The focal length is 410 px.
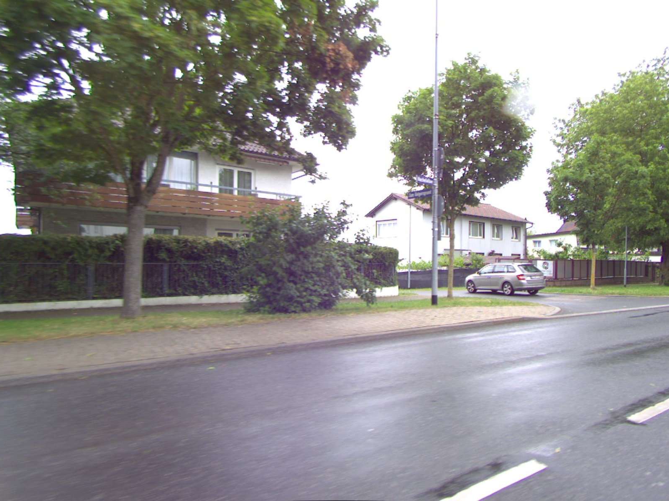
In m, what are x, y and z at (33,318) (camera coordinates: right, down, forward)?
(-5.82, 1.28, 8.06)

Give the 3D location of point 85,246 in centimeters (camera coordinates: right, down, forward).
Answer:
(-682, -10, 1140)

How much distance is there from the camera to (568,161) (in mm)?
20144

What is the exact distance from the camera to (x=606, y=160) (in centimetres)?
2377

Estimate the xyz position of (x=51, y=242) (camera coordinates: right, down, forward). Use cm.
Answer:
(-742, -20, 1092)

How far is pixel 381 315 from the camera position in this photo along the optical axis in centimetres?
827

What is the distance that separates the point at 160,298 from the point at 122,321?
214 inches

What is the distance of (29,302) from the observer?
10592 mm

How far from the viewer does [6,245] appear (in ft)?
34.0

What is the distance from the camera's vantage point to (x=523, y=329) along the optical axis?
773 cm

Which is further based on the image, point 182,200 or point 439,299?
point 182,200

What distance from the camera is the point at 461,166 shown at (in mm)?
14805

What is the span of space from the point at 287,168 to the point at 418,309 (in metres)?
13.3

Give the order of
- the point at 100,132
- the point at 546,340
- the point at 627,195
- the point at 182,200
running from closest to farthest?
the point at 546,340 → the point at 100,132 → the point at 182,200 → the point at 627,195

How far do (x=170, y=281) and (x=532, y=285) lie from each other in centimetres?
1441

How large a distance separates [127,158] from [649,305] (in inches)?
549

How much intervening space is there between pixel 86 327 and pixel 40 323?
3.39 feet

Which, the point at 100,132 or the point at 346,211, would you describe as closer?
the point at 100,132

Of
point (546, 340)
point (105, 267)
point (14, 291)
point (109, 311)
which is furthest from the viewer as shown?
point (105, 267)

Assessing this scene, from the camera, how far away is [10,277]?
10437 millimetres

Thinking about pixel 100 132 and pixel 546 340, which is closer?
pixel 546 340

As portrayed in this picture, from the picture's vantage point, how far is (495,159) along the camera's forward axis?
42.4 feet

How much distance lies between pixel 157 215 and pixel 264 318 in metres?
10.9
